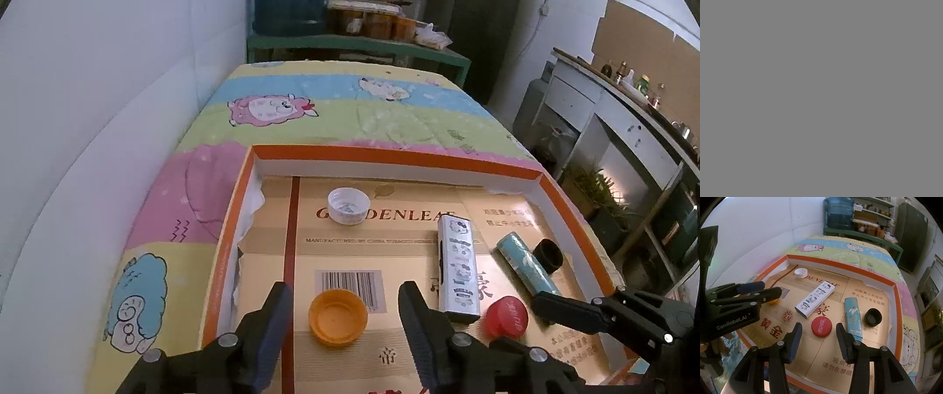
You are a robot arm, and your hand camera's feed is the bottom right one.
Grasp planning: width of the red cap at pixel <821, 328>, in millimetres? 29 millimetres
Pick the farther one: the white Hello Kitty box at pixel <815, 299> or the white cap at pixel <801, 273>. the white cap
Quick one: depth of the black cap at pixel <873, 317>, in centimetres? 13.6 centimetres
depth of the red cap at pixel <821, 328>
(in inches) 4.9 inches
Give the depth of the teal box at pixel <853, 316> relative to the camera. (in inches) 5.2 inches
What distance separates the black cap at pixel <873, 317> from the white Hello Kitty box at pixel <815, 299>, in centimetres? 10.2 centimetres
